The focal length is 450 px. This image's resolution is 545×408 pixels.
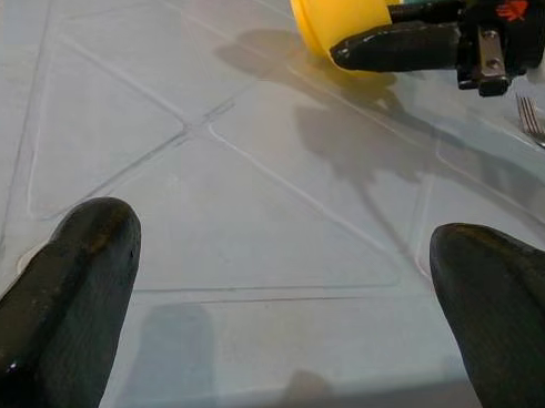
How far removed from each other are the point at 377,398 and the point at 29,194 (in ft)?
0.43

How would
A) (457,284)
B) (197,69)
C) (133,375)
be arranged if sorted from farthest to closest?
(197,69), (133,375), (457,284)

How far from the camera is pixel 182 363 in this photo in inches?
4.75

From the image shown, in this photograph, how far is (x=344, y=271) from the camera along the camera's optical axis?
0.17 m

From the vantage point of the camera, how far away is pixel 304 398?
12.4 centimetres

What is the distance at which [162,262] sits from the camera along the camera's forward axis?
0.14 m

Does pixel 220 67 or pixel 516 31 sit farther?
pixel 220 67

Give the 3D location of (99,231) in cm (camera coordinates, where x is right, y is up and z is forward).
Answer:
(-3.1, -0.5, 7.9)

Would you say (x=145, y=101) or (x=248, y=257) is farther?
(x=145, y=101)

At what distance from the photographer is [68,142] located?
0.570 ft

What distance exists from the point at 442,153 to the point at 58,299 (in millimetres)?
245

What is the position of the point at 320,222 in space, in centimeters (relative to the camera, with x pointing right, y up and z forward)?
(1.9, -0.8, 18.4)

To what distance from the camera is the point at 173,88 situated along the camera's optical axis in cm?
23.0

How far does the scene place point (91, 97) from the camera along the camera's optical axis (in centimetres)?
20.2

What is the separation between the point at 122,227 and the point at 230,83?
18.2 centimetres

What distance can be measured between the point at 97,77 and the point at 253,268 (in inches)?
5.17

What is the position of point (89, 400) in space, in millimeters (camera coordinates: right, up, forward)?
(-30, -32, 71)

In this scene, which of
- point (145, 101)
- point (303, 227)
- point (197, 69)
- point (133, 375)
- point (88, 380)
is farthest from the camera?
point (197, 69)

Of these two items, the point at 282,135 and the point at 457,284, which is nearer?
the point at 457,284

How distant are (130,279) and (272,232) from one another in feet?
0.28

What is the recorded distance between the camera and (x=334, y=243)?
17.7 cm

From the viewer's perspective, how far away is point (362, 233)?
0.19m
